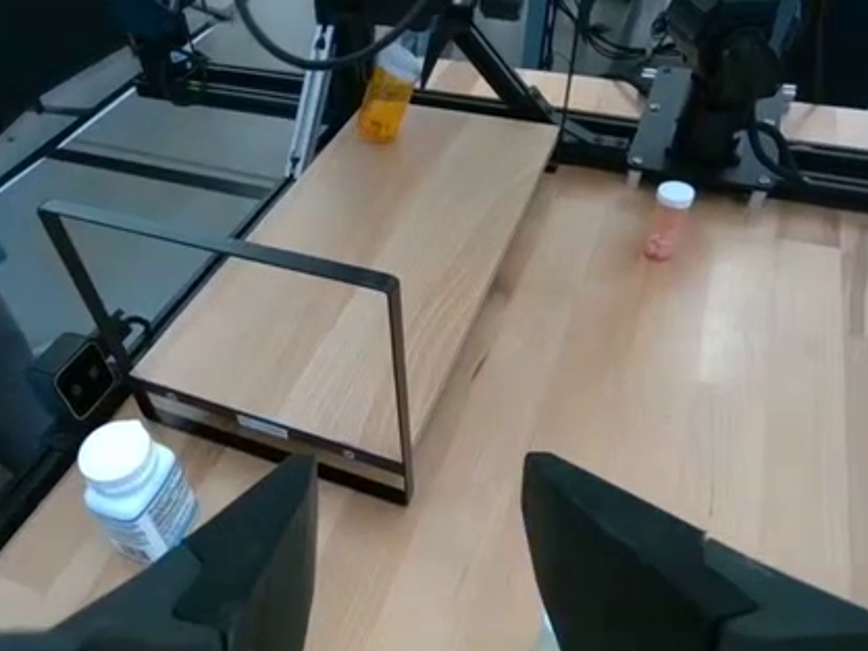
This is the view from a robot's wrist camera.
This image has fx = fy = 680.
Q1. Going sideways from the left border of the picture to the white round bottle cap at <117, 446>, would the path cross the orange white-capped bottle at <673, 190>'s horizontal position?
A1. no

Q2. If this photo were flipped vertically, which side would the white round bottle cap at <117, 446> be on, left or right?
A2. left

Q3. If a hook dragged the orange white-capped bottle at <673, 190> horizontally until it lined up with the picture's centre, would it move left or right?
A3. left

